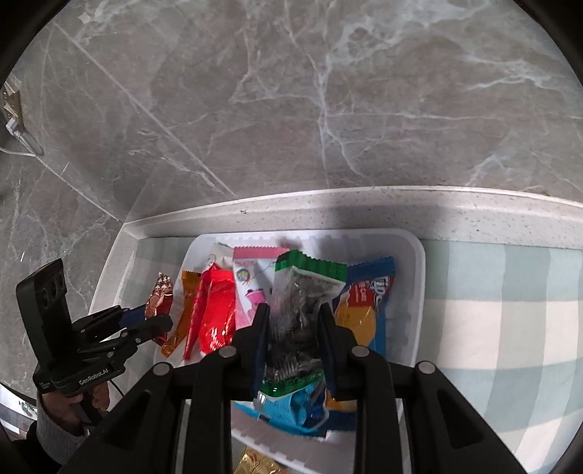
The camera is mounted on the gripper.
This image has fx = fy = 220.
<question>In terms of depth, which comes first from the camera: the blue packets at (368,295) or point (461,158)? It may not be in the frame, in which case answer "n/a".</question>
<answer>point (461,158)</answer>
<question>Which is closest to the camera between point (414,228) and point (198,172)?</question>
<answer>point (414,228)</answer>
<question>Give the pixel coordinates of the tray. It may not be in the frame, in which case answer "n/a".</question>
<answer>(415,292)</answer>
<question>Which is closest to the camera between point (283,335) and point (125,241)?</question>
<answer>point (283,335)</answer>
